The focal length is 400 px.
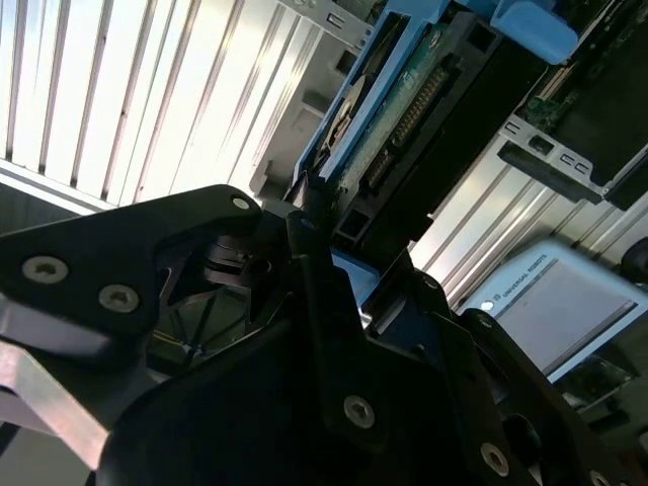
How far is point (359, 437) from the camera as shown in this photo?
61 mm

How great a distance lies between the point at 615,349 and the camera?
1.755 meters

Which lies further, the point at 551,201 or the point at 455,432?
the point at 551,201

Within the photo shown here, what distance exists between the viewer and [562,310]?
22.56 inches

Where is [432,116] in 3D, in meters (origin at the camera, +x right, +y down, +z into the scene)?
(0.031, -0.034, 0.111)

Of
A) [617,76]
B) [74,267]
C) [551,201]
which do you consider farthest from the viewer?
[551,201]

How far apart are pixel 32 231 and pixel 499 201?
532mm

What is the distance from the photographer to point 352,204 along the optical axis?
0.123 m

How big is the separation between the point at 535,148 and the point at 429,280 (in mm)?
229

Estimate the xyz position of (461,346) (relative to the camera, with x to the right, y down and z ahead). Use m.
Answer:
(0.033, 0.025, 0.095)

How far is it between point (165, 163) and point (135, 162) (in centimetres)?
3.9

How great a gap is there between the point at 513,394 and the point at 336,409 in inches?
2.43

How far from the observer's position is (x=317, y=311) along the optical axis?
8.2 cm

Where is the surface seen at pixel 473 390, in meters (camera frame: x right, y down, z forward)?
(0.032, 0.031, 0.084)

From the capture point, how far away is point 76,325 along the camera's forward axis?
61 millimetres

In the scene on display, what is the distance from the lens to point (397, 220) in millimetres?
124

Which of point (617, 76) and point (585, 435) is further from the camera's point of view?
point (617, 76)

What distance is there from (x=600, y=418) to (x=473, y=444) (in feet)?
8.264

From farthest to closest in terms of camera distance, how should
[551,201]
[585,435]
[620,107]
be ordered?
[551,201]
[620,107]
[585,435]

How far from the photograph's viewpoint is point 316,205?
0.139 meters

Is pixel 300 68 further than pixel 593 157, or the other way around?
pixel 300 68

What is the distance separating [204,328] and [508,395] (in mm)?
1619

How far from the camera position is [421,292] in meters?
0.120
